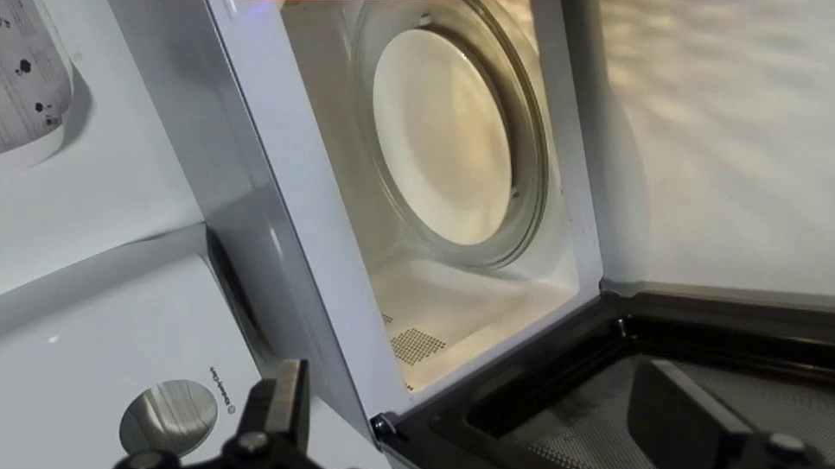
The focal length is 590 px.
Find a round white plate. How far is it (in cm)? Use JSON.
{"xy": [441, 137], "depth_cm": 52.0}
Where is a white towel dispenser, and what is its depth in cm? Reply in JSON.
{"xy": [22, 362], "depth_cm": 45.5}
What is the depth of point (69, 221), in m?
0.551
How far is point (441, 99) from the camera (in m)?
0.498
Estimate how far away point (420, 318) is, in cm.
56.9
